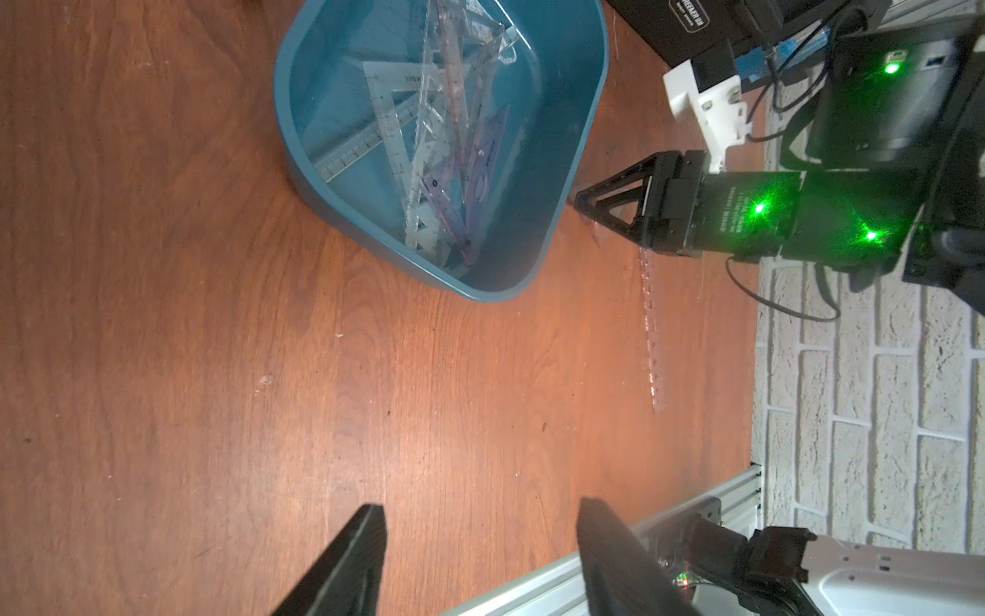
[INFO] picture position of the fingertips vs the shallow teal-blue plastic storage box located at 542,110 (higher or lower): lower
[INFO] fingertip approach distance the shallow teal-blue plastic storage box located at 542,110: 11in
